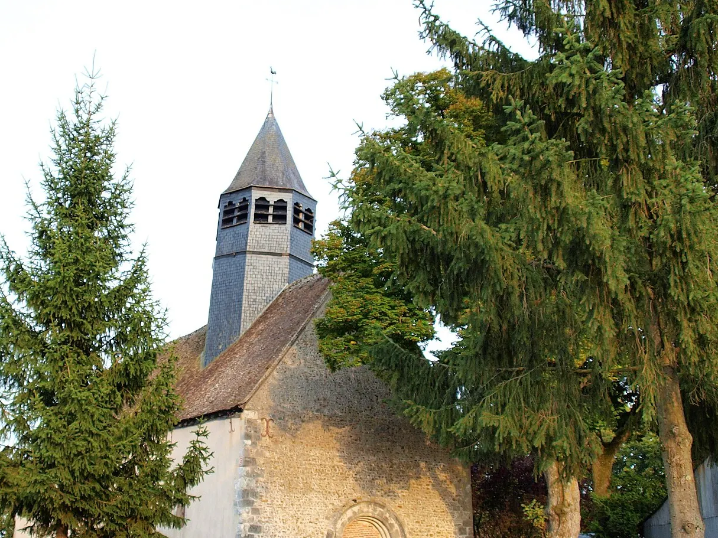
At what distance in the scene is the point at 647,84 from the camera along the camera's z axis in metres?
9.34

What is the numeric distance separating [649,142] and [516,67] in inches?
75.8

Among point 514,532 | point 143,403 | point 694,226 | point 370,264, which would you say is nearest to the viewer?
point 694,226

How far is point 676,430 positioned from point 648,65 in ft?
11.5

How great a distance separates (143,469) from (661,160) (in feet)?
25.4

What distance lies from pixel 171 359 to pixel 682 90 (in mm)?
7328

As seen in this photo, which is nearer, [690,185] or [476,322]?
[690,185]

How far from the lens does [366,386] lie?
24.7 m

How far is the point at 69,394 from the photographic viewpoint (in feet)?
38.0

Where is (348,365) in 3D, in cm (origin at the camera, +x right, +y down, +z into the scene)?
(-28, 242, 2261)

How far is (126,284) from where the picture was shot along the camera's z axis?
41.9 feet

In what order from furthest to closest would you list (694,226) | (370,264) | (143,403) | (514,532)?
(514,532)
(370,264)
(143,403)
(694,226)

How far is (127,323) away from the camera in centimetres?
1254

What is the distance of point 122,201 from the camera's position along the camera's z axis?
13414 millimetres

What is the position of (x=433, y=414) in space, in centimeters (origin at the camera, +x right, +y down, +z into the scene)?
(151, 298, 1861)

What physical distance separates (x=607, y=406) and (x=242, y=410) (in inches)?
535

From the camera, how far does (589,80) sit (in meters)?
8.09

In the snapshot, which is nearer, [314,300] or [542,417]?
[542,417]

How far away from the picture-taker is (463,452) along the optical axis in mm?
21668

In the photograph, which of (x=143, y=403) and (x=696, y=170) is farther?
(x=143, y=403)

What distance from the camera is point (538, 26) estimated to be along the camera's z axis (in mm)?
9398

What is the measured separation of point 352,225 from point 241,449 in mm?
13577

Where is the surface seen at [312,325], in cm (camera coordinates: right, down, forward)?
(-125, 149, 2399)
